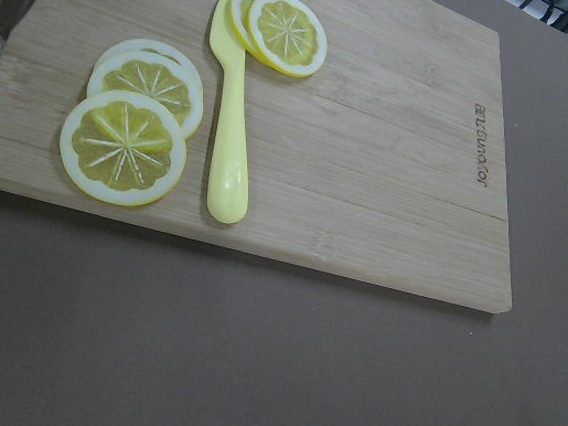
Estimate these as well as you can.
1. Am I right that pixel (162, 190) is closer to the camera than pixel (426, 285), or not? Return a boolean.
True
2. Range to pixel (510, 366)?
About 13.5 in
3. Find which of pixel (545, 27) and pixel (392, 31) lies farther from the camera.
Pixel (545, 27)
4. What's farther from the viewpoint: pixel (127, 60) or pixel (470, 251)?
Pixel (470, 251)
